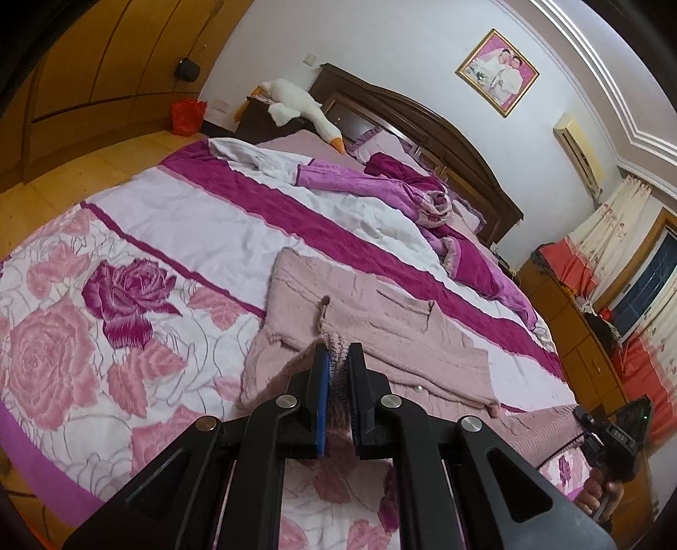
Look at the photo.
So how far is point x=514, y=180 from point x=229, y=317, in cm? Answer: My estimate is 236.2 cm.
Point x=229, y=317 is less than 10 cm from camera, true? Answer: No.
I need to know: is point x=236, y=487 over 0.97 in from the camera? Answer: Yes.
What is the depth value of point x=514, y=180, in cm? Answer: About 171.9 cm from the camera.
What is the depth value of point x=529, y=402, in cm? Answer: Somewhere near 49.0 cm.
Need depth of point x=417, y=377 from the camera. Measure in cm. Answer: The depth is 34.2 cm.
